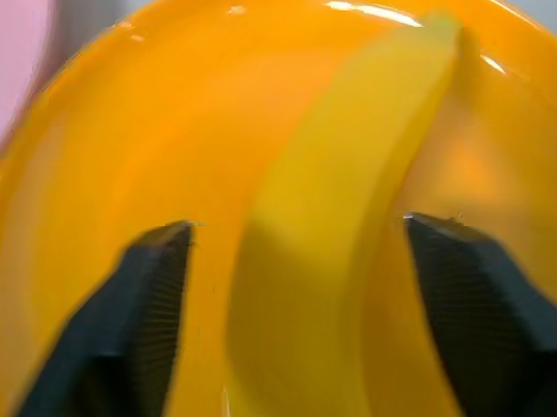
* **the surface at column 134, row 86 observed depth (inches):** 6.1
* **nearer of the surface at column 369, row 164 and the surface at column 115, row 406:** surface at column 115, row 406
* **deeper object, the surface at column 278, row 209 vs the surface at column 31, row 211:** surface at column 31, row 211
* **depth at the surface at column 88, row 217 (inches):** 5.6
* **the surface at column 494, row 148 distance from lens (inches):** 5.3
